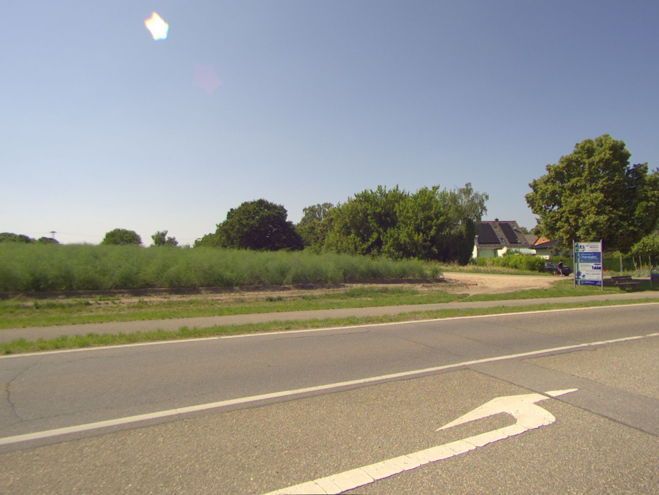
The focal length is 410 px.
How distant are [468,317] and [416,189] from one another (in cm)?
5434

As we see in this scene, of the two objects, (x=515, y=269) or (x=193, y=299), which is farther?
(x=515, y=269)

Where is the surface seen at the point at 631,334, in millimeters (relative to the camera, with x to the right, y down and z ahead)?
(5832, 1613, 7850)

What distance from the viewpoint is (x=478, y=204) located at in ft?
194

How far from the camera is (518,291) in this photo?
20118mm

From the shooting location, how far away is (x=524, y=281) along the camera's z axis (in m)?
26.5

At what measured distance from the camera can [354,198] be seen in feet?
223

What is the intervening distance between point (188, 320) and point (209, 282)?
24.5ft

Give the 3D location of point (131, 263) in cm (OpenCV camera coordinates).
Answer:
(-899, 71, 1836)

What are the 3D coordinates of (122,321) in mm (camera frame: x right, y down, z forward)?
(-5554, 1900, 10837)

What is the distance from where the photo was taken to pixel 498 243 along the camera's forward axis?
78.6 metres

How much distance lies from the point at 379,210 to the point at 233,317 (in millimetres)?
55286

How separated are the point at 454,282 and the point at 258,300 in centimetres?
1378

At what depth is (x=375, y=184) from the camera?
2624 inches

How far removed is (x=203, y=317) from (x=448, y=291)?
1339cm

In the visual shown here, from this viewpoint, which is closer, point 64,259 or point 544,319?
point 544,319

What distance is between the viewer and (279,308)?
44.0 feet

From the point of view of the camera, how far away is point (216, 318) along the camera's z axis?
11.2m

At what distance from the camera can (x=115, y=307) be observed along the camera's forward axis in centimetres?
1374

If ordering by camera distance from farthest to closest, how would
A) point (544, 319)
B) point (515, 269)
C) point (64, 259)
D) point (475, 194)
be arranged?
point (475, 194) > point (515, 269) > point (64, 259) > point (544, 319)

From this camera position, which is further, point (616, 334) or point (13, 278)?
point (13, 278)

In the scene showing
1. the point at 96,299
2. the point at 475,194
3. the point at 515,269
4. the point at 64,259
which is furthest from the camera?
the point at 475,194

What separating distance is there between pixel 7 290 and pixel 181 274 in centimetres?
646
